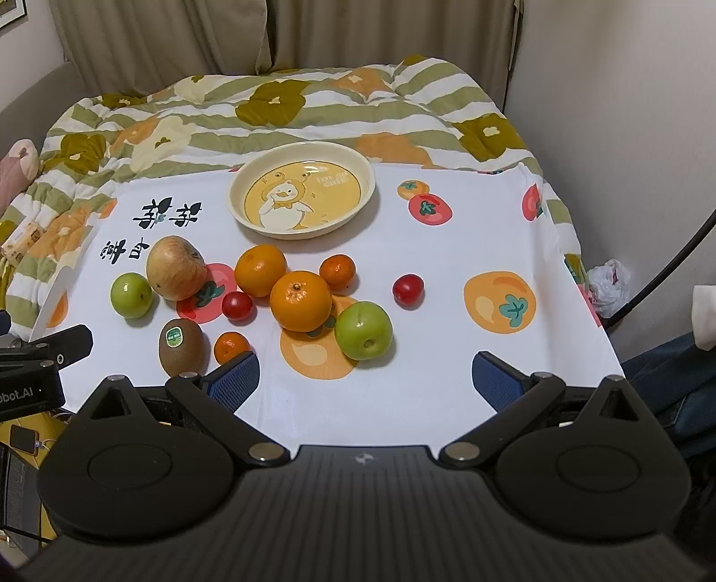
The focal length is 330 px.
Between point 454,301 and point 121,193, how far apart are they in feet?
1.906

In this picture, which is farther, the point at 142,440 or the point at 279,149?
the point at 279,149

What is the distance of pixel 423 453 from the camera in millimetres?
56

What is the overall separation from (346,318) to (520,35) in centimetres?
142.0

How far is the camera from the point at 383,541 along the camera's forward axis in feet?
0.117

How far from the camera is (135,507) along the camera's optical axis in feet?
0.111

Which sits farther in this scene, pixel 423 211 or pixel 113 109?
pixel 113 109

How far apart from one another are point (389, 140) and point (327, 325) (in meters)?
0.645

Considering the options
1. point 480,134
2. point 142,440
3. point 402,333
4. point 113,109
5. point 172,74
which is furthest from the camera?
point 172,74

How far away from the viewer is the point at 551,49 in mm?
837

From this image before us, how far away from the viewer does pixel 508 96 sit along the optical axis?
1247mm

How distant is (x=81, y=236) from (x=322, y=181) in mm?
755

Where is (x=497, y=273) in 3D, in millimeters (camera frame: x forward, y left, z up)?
(372, -160, 2)

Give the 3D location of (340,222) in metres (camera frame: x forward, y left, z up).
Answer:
(0.373, 0.025, 0.059)

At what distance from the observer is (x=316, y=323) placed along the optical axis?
309 mm

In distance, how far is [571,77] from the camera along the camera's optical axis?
2.554ft

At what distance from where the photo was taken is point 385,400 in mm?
287

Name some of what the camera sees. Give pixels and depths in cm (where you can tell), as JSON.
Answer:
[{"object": "white cloth", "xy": [448, 251], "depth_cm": 39.3}, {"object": "small mandarin", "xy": [231, 347]}, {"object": "cream plate", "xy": [367, 188], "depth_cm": 42.8}]
